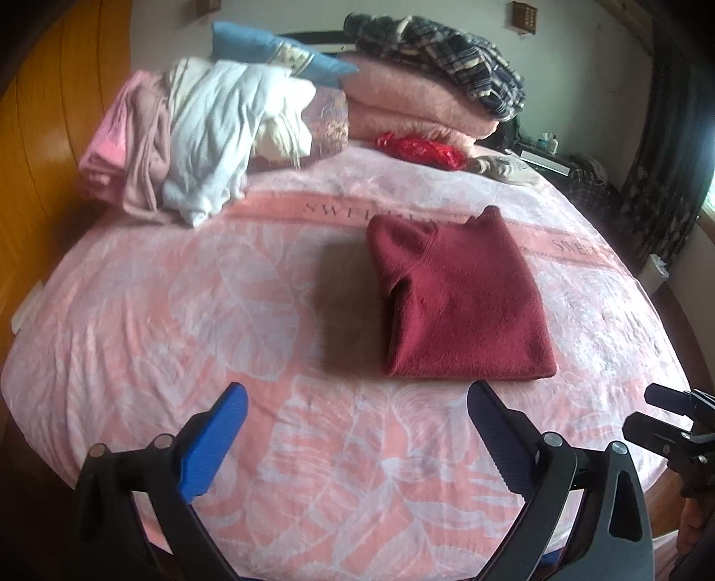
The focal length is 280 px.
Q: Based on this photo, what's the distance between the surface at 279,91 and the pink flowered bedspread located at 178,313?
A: About 516mm.
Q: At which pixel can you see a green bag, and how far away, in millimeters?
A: Not visible.
